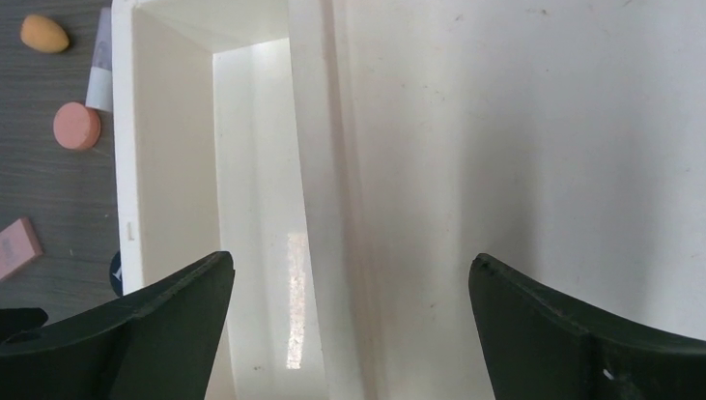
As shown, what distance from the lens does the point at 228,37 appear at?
0.257m

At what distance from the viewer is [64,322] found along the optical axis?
0.279 ft

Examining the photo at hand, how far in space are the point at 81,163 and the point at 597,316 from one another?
0.570 metres

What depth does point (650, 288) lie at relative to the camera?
13.4cm

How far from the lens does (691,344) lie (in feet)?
0.226

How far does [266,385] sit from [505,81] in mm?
222

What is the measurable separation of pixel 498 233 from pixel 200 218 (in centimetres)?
18.2

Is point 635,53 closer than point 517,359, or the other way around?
point 517,359

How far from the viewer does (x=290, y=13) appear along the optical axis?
0.547 feet

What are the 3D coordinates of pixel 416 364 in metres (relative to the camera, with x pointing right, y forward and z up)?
(0.024, 0.155, -0.062)

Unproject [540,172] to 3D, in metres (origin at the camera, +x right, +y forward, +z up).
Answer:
(0.066, 0.145, 0.010)

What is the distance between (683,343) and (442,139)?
101 mm

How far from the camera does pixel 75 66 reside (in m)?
0.513

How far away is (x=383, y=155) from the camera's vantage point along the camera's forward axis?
0.161 meters

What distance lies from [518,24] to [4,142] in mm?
643

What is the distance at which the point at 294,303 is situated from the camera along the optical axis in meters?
0.257

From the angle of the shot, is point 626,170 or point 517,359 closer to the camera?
point 517,359

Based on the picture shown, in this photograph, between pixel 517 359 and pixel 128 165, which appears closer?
pixel 517 359

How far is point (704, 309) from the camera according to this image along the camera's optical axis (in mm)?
129

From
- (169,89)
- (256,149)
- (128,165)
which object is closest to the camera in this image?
(128,165)

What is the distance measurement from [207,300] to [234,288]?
0.502ft

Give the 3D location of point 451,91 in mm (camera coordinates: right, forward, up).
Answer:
(37, 155, 40)

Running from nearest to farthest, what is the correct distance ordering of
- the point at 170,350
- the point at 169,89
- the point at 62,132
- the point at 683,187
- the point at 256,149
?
the point at 170,350
the point at 683,187
the point at 169,89
the point at 256,149
the point at 62,132
